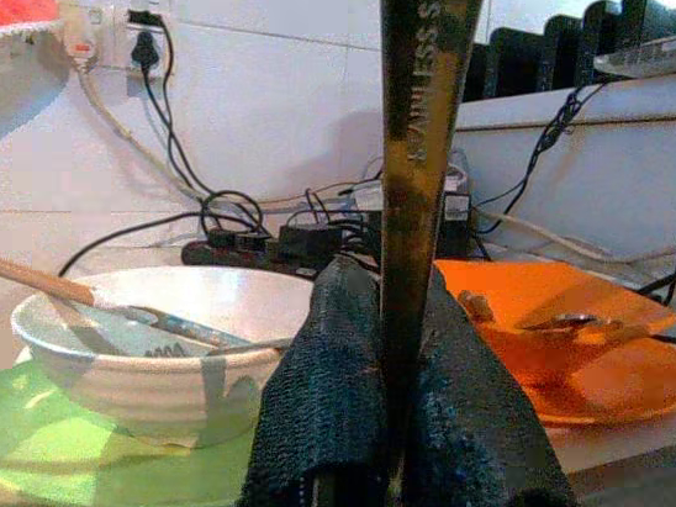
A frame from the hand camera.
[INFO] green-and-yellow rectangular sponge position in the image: no green-and-yellow rectangular sponge in this image
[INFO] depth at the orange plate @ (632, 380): 32.6 centimetres
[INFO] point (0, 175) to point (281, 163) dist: 37.8 centimetres
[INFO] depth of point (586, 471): 25.2 centimetres
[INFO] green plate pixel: (65, 442)
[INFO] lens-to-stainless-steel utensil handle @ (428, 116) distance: 5.6 centimetres
